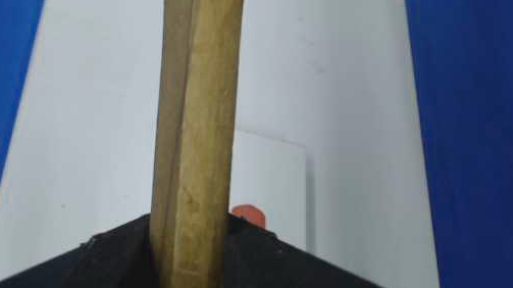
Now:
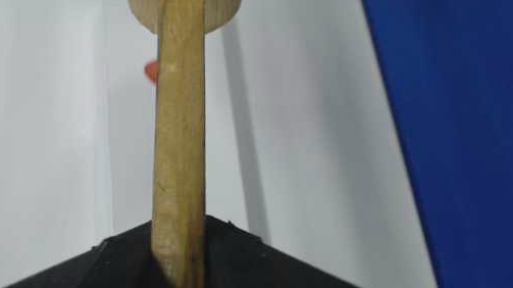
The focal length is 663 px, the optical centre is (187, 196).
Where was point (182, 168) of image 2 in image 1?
moved
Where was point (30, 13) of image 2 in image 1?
[124, 125]
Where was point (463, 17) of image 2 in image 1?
[512, 220]
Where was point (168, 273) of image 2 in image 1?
moved
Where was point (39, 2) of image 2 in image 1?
[134, 115]
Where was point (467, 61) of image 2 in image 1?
[512, 264]
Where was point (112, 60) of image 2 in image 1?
hidden
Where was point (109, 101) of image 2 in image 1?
hidden
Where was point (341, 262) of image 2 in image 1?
out of view
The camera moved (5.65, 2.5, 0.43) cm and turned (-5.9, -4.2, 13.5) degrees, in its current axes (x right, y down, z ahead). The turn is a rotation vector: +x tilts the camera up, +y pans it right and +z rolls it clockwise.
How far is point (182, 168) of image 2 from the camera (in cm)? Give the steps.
Match in image 1: it moved, so can't triangulate
Depth by eye ≈ 13.0 cm
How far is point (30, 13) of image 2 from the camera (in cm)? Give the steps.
Match in image 1: (124, 125)
Lens distortion: small
Corrected for the turn = (124, 125) rotated by (5.9, 4.2, -13.5) degrees = (149, 67)
Parallax in x = 149 − 30 = 119 px
Pixels from centre = 149 − 187 = -38 px
Depth = (focal length × move right − pixels from centre × move ahead) ÷ parallax = (663 × 5.65 − (-38) × 0.43) ÷ 119 = (3745.95 − (-16.34)) ÷ 119 = 3762.29 ÷ 119 = 31.6 cm
